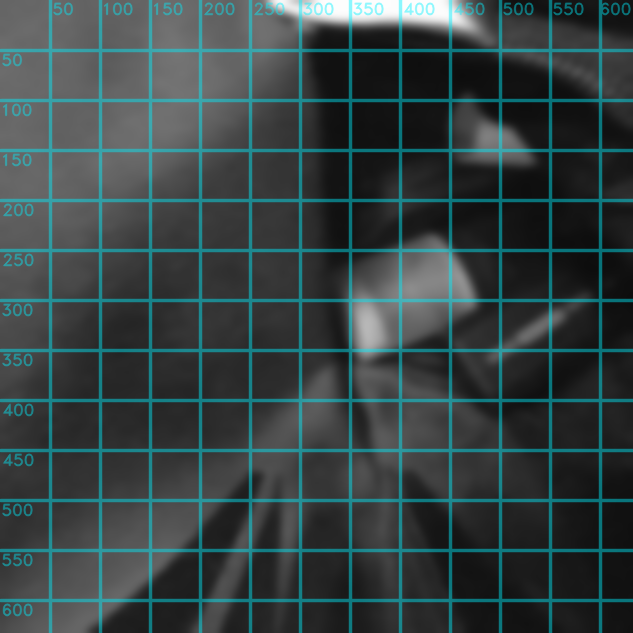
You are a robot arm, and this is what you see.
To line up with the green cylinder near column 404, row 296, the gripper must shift right.
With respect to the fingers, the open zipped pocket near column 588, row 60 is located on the right.
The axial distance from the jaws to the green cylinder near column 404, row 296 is 5.9 cm.
